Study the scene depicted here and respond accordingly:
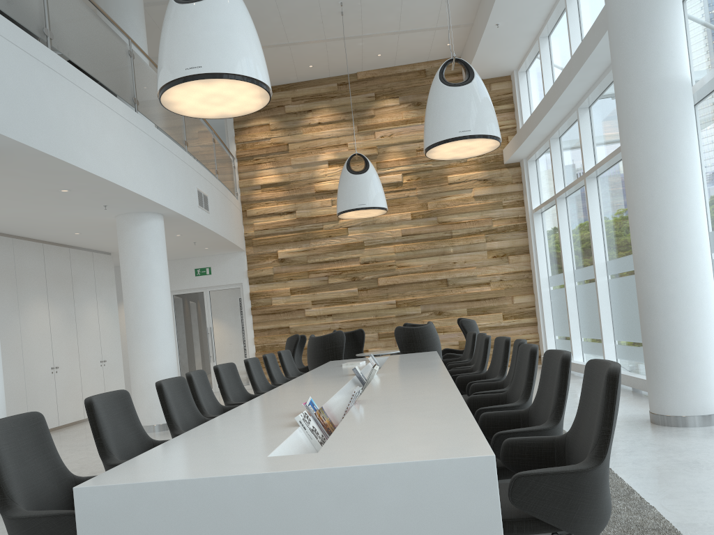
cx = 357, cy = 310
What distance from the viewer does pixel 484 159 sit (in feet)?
43.2

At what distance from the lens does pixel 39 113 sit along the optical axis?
18.8 ft

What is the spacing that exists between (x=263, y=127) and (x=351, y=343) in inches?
215

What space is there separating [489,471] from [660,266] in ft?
14.3

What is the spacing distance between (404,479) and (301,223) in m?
11.9

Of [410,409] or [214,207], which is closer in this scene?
[410,409]

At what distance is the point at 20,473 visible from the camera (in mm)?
2592

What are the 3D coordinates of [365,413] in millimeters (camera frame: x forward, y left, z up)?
(3327, -47, -555)

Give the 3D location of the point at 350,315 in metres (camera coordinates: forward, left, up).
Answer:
(13.51, 0.14, -0.11)

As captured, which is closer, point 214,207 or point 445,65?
point 445,65

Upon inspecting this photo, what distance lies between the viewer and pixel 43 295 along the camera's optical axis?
32.8ft

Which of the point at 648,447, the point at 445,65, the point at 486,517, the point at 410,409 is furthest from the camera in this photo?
the point at 445,65

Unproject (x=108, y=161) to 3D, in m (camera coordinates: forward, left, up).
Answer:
(6.96, 2.80, 1.67)

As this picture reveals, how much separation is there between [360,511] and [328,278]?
37.9 ft

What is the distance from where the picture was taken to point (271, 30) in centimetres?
1125

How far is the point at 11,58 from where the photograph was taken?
5.40 m

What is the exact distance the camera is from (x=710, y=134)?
20.0 ft

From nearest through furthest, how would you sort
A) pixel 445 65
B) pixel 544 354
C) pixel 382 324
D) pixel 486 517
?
pixel 486 517 → pixel 544 354 → pixel 445 65 → pixel 382 324

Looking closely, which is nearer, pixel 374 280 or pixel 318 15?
pixel 318 15

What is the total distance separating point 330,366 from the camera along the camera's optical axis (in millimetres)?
7638

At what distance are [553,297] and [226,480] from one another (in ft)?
36.7

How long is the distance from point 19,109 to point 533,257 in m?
9.92

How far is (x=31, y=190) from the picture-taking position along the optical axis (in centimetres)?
702
